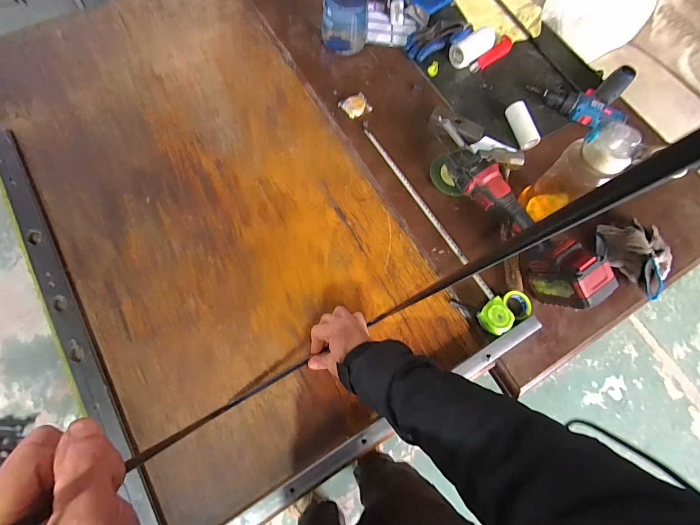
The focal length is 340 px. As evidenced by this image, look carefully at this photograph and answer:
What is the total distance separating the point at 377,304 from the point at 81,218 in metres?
0.612

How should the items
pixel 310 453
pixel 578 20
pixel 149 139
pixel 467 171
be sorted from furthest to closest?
pixel 578 20 → pixel 149 139 → pixel 467 171 → pixel 310 453

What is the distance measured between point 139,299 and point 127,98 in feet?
1.563

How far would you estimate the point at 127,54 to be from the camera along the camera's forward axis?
81.6 centimetres

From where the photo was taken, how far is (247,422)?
1.902 feet

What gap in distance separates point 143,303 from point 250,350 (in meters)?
0.222

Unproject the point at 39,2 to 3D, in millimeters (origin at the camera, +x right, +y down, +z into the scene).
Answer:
(-1311, -1098, 1454)

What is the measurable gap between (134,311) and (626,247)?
95.0 centimetres

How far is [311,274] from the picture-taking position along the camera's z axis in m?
0.674

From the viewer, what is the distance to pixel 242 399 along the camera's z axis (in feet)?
1.882

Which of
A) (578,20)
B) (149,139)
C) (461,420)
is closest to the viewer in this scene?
(461,420)

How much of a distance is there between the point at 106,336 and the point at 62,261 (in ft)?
0.574

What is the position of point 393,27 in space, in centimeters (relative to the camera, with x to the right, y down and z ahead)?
(11.2, -61.5, 89.9)

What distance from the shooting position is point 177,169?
0.730 m

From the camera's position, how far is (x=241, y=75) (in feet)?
2.696

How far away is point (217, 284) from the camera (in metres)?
0.653

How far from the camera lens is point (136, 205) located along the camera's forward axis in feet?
2.288

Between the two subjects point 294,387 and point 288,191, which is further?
point 288,191

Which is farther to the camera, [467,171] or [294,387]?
[467,171]

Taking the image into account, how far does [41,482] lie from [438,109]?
85.9cm

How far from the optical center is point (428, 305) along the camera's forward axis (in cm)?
66.2

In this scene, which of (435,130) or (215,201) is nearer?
(215,201)

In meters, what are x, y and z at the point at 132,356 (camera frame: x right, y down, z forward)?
(-0.382, 0.165, 0.605)
